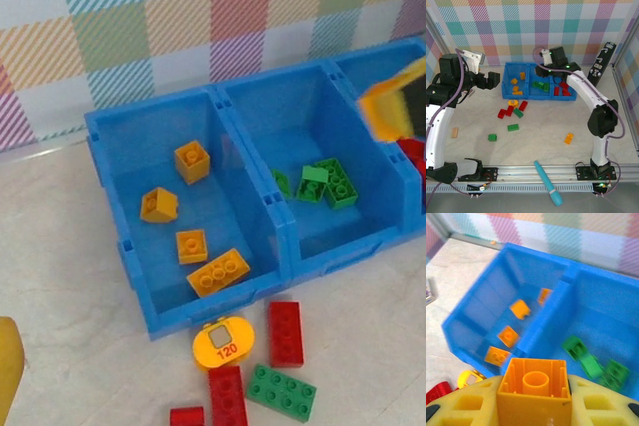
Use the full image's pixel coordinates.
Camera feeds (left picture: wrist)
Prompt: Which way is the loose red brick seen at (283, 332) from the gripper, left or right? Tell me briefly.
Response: From what I can see, right.

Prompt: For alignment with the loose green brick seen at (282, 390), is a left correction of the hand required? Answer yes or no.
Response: no

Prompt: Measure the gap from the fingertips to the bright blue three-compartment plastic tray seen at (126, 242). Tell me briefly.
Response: Approximately 34.3 centimetres.

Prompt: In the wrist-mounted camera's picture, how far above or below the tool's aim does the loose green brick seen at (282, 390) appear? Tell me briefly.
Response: I'd say 31.3 centimetres down.

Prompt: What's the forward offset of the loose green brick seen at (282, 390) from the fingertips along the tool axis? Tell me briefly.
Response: Still 23.1 centimetres.

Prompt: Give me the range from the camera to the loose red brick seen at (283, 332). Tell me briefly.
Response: I'd say 46.8 centimetres.

